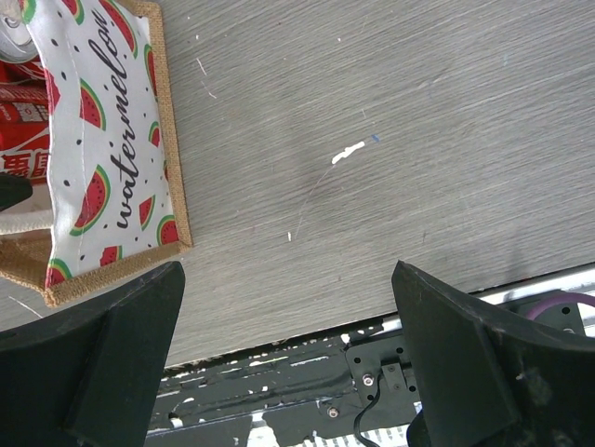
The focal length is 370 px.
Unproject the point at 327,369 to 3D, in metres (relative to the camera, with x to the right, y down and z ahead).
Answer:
(0.034, 0.138, 0.355)

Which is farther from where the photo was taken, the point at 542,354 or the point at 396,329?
the point at 396,329

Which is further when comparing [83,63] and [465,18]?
[465,18]

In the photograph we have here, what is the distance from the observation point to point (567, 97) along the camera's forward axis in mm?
276

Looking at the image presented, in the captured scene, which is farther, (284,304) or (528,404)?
(284,304)

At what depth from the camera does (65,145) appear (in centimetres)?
20.0

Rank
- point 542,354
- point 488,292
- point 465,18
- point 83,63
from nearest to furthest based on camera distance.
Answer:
point 542,354 < point 83,63 < point 465,18 < point 488,292

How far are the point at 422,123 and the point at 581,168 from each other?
0.417 feet

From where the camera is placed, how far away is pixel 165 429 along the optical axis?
40.4 cm

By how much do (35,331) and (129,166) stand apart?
0.678 ft

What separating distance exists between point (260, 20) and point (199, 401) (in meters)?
0.378

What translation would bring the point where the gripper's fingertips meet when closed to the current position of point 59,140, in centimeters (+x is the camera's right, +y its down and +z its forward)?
(-12.4, -6.5, 4.7)

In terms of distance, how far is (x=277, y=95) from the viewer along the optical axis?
0.315 m

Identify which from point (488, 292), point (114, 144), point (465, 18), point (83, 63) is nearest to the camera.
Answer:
point (83, 63)

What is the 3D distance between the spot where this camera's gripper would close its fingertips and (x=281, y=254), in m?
0.193

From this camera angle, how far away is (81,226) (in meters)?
0.221

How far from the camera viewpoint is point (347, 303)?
1.115 ft

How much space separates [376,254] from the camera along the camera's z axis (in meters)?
0.326

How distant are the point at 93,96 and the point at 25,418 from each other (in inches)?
8.12

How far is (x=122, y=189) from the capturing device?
0.259m

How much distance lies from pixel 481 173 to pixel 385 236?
0.304ft

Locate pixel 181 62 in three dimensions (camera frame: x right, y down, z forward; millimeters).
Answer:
(-99, -147, 324)

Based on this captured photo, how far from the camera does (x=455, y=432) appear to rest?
0.095 metres

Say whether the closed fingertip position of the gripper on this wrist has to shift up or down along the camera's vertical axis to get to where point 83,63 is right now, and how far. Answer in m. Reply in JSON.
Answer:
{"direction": "up", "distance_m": 0.114}

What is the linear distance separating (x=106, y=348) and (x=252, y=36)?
0.292 metres

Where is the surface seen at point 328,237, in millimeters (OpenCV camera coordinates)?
(33, 8, 331)

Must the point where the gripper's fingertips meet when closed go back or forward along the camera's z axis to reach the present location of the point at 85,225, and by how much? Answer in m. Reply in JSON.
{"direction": "forward", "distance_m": 0.075}
